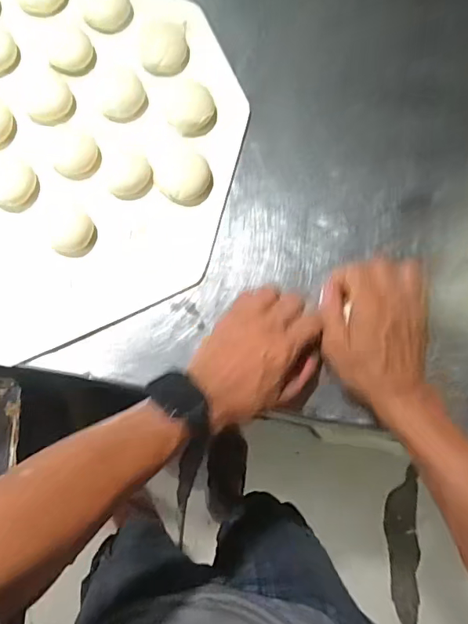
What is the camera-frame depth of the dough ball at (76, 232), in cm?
44.0
